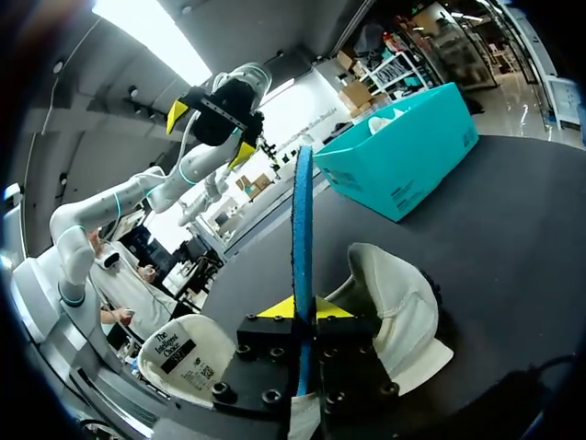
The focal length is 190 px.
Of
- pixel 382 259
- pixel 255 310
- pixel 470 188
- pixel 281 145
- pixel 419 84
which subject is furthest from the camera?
pixel 281 145

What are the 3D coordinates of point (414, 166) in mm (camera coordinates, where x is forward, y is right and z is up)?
(252, 189, 87)

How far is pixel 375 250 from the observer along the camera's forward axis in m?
0.105

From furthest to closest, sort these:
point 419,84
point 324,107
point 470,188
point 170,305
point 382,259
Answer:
point 324,107
point 419,84
point 170,305
point 470,188
point 382,259

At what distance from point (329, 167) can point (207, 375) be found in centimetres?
45.8

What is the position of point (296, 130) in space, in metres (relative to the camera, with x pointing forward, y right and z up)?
(4.271, 0.062, 2.142)

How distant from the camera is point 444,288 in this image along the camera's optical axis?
0.142 metres

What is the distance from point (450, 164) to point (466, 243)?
186mm

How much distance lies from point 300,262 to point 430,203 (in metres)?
0.275

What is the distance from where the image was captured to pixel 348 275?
0.272 metres

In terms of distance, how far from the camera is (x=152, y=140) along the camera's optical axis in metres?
3.271

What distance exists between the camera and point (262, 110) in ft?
13.549

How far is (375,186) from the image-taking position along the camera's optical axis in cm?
27.0

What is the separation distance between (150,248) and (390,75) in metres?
4.750

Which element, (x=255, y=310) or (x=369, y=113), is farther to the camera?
(x=369, y=113)

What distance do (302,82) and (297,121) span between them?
1.128 m

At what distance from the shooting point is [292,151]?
3.876 metres

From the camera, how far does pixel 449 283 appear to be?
141mm

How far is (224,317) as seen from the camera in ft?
1.483

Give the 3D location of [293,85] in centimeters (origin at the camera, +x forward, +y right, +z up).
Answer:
(396.4, -5.9, 335.0)

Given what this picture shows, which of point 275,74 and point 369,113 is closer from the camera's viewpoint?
point 369,113

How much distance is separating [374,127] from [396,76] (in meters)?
3.201

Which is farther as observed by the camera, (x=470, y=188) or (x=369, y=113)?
(x=369, y=113)
